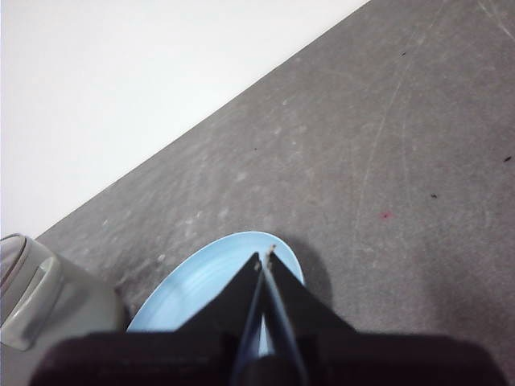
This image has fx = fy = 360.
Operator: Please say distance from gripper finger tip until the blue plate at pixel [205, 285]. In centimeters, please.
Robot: The blue plate at pixel [205, 285] is located 23.3 centimetres from the end effector's fingertips.
